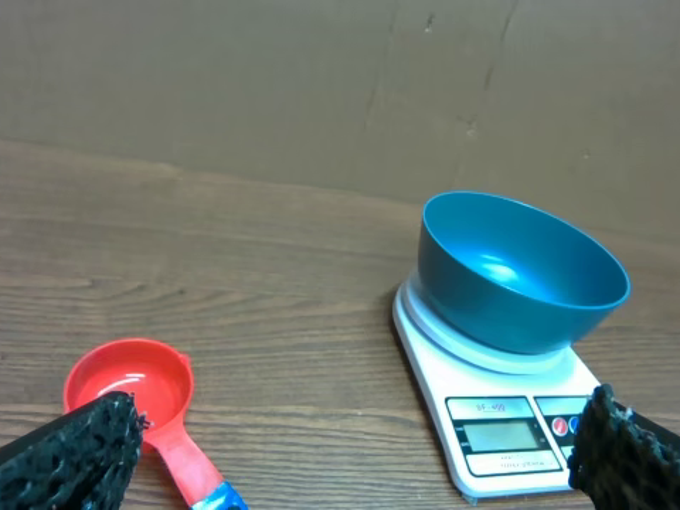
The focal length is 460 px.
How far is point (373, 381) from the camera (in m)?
0.339
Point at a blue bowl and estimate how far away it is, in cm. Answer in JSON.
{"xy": [526, 275], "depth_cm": 43.0}
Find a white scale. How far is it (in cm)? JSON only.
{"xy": [507, 398], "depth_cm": 32.6}
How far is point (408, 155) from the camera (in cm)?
62.7
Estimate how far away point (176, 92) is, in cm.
53.4
